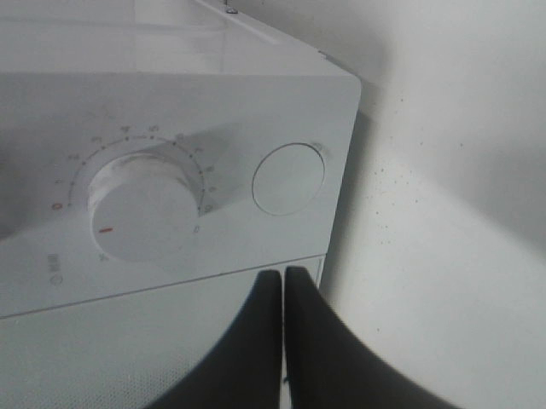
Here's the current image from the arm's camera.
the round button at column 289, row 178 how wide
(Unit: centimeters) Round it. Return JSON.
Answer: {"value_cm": 3}
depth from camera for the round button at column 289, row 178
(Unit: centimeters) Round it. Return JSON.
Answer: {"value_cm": 18}
